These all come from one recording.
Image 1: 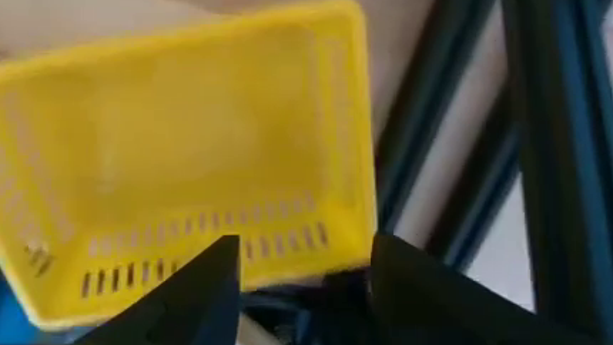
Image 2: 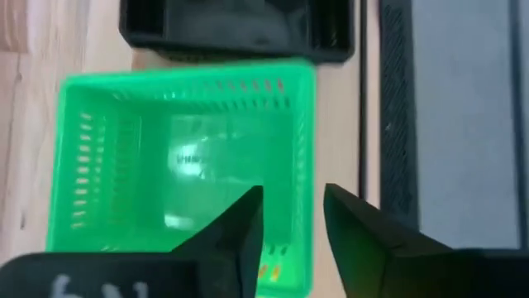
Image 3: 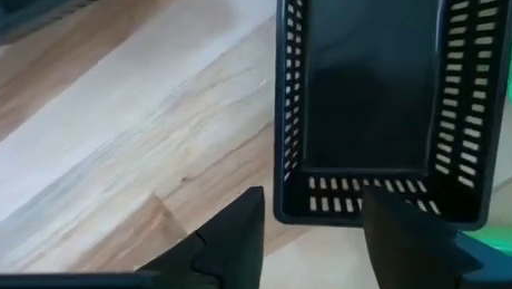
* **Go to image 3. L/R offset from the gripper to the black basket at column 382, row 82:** Right: 54 millimeters.
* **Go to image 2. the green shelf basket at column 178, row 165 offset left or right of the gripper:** Left: 88 millimeters.
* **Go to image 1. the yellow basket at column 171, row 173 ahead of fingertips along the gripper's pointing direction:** 111 millimeters.
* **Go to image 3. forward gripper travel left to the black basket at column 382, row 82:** 130 millimeters.
